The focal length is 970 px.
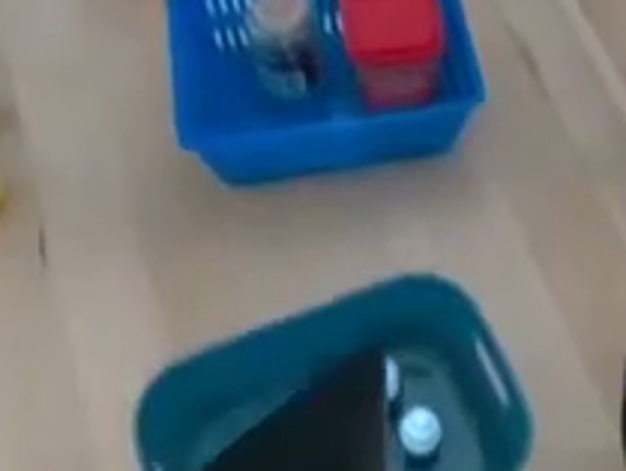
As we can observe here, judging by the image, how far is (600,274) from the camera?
488 mm

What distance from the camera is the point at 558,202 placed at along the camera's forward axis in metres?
0.51

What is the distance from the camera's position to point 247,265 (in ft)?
1.68

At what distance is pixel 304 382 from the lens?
0.47 m

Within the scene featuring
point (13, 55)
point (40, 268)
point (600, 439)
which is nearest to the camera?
point (600, 439)

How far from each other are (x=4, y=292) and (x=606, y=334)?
30.6 centimetres

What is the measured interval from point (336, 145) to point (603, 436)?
0.637ft

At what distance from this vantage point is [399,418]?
1.500 ft

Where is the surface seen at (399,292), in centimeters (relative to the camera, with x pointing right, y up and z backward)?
(4.0, -2.5, -43.7)

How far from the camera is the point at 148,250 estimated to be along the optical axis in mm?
520

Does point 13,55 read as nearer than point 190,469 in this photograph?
No

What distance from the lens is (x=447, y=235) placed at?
0.51 meters

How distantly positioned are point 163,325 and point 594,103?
266 millimetres

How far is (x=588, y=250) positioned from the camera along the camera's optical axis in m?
0.49

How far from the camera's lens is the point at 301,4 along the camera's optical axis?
20.12 inches

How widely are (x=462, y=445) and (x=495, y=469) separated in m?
0.02

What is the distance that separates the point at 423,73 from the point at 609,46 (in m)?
0.15

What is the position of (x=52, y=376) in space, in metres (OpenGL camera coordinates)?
(-0.125, -0.068, -0.491)

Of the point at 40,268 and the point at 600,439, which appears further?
the point at 40,268

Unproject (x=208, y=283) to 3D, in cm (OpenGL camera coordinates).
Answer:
(-5.2, -2.4, -50.7)

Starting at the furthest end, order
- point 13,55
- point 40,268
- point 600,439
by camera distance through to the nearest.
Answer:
point 13,55, point 40,268, point 600,439

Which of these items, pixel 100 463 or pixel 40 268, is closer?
pixel 100 463

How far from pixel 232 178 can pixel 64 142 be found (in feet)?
0.34
